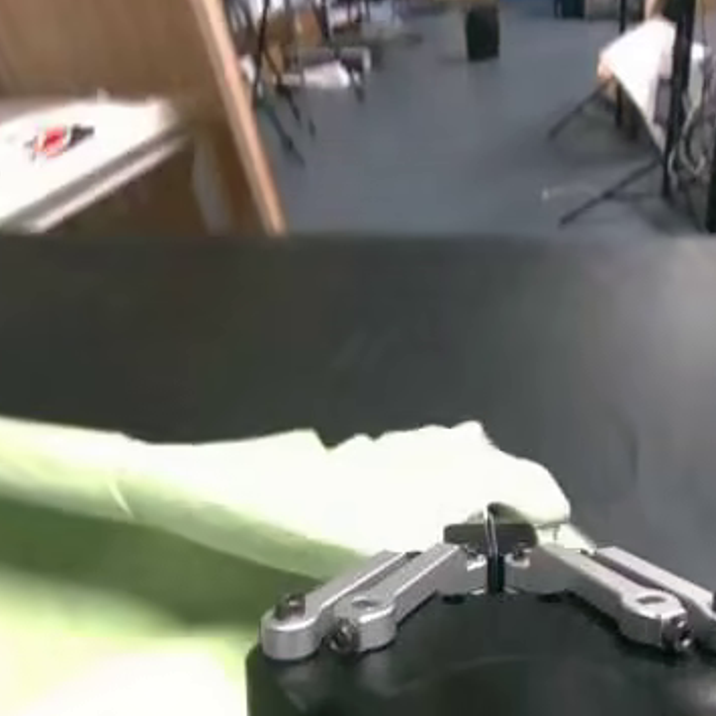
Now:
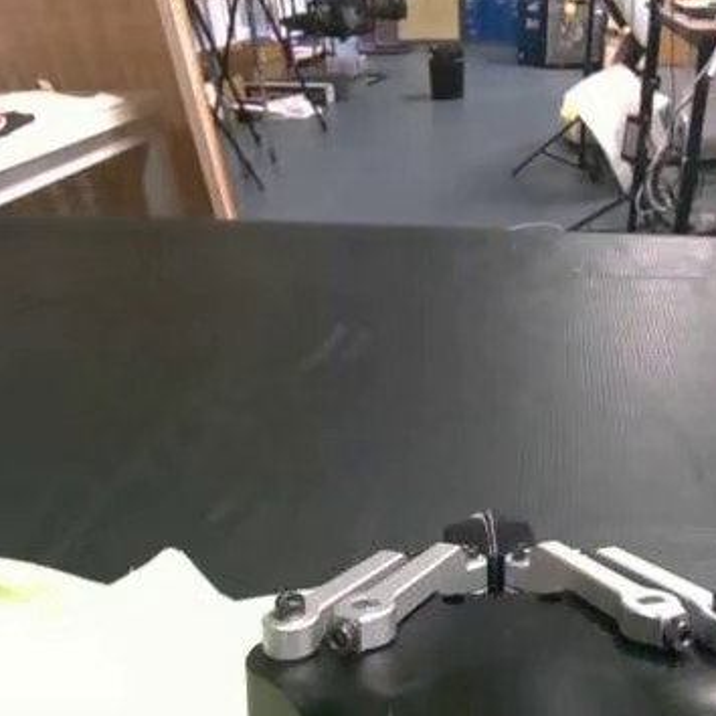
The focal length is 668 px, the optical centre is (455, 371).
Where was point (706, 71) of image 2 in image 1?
out of view
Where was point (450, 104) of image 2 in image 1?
[485, 65]
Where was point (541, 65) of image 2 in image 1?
[578, 16]
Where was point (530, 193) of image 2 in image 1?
[567, 155]
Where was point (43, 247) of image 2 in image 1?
[115, 265]
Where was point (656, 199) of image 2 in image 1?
[690, 161]
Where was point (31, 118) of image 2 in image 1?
[92, 130]
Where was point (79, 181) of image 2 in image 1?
[135, 183]
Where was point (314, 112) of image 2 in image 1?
[351, 79]
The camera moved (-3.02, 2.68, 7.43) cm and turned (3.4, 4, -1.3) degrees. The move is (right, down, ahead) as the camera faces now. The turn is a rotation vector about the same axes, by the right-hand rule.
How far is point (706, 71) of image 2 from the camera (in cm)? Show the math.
Match in image 1: out of view, so can't triangulate
Estimated depth: about 178.1 cm
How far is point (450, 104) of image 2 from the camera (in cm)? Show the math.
Match in image 1: (485, 65)
Lens distortion: small
With the camera's turn undone = (485, 65) rotated by (-3.4, -4, 1.3) degrees = (444, 112)
Disparity in y = 112 - 104 = 8 px, too small to triangulate
Estimated depth: about 467.5 cm
